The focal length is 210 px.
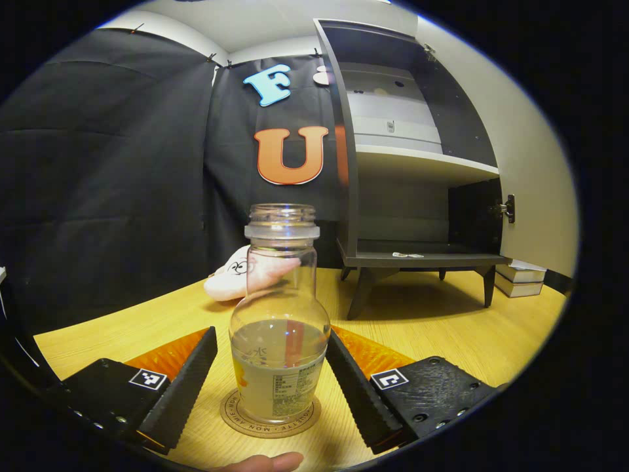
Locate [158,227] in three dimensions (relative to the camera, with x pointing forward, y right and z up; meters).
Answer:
(0.636, -0.588, 0.038)

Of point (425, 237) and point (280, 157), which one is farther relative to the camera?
point (280, 157)

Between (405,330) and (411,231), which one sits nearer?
(405,330)

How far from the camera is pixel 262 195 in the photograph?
0.798m

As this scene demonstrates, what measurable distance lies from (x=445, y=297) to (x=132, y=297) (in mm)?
1048

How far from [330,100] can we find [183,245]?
3.220ft

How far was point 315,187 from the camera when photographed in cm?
77.1

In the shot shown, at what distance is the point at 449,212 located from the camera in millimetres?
552

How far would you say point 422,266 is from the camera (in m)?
0.325

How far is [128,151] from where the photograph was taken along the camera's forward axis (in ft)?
1.580

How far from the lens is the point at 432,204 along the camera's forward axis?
1.821 feet

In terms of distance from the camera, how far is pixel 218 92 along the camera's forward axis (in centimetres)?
78.8

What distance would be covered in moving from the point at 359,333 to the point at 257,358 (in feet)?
0.948

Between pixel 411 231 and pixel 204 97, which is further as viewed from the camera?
pixel 204 97

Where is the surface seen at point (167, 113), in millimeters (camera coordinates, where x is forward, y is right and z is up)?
(578, -585, 606)

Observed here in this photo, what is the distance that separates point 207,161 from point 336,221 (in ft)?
2.098

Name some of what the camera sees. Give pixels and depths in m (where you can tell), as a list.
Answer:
- coaster (269, 429)
- tabletop (447, 334)
- cabinet (415, 164): 0.347 m
- bottle (280, 334): 0.102 m

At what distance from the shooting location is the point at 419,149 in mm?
569
